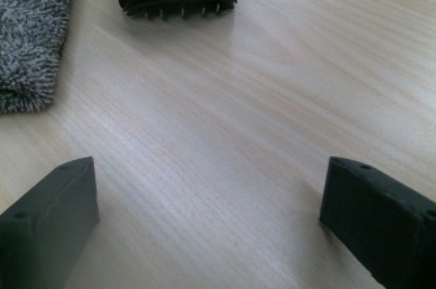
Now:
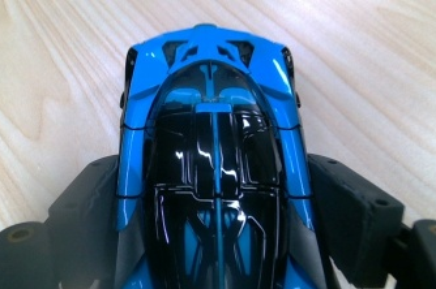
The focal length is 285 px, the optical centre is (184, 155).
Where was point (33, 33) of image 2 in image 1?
out of view
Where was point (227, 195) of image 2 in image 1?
out of view
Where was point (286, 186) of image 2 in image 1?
out of view
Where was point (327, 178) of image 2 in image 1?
on the gripper
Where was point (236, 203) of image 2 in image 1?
out of view
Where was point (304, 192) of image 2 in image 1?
out of view
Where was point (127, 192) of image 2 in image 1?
out of view
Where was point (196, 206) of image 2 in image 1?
out of view
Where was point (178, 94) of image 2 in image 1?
out of view
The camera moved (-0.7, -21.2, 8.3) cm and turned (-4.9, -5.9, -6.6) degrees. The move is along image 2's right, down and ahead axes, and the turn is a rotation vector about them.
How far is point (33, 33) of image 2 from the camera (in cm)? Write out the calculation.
Match in image 1: out of view, so can't triangulate
Depth by eye: about 15.7 cm
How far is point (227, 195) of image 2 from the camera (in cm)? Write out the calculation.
Match in image 1: out of view, so can't triangulate
Depth by eye: about 7.5 cm
